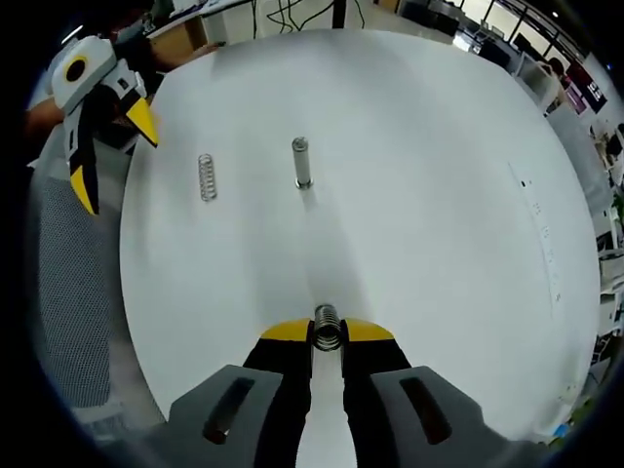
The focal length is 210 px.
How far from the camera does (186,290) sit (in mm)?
156

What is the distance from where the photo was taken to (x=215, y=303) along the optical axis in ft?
0.506

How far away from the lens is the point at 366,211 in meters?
0.181

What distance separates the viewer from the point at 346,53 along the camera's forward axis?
0.890ft

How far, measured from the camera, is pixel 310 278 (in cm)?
16.3

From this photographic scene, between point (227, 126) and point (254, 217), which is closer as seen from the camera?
point (254, 217)

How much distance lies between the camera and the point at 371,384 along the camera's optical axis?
1.97 inches

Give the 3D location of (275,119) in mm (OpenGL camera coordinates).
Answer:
(-53, 127, -212)

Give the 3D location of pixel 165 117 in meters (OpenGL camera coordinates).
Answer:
(-0.249, 0.178, -0.224)

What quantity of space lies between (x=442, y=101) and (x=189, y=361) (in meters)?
0.466

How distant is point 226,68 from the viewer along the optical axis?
0.844 ft

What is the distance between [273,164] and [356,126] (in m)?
0.103

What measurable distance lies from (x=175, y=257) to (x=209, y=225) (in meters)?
0.050

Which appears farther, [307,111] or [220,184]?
[307,111]

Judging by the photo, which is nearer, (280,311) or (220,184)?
(280,311)

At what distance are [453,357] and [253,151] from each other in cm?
29.3

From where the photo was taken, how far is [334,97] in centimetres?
22.6

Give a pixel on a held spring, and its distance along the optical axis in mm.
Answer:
(329,329), 111 mm
